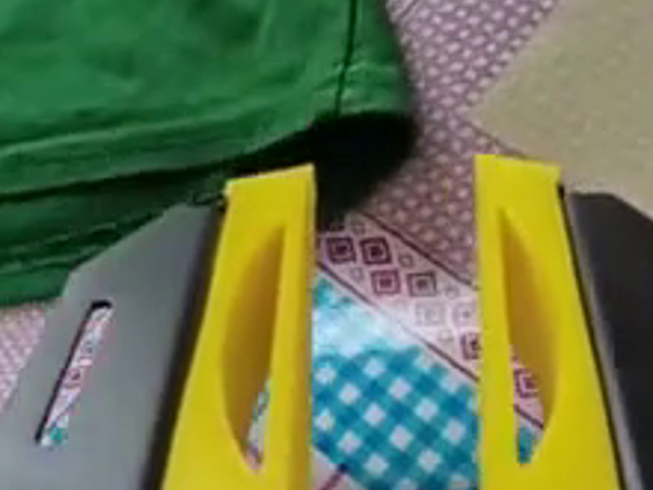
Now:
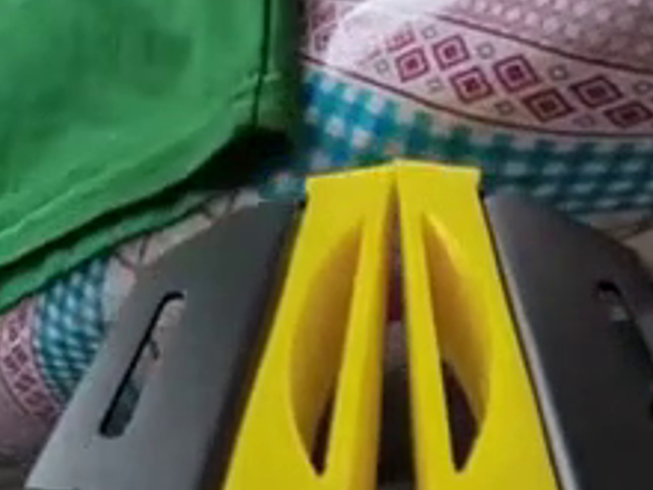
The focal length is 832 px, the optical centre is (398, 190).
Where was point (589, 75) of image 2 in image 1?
out of view
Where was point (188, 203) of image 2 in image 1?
hidden
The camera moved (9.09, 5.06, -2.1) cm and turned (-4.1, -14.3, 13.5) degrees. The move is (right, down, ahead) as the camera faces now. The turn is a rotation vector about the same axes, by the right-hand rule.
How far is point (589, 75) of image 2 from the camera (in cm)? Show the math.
Same point in image 1: out of view, so can't triangulate
Estimated depth ≈ 16.3 cm
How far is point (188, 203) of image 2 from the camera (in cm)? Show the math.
Same point in image 1: hidden, so can't triangulate
Estimated depth ≈ 23.1 cm
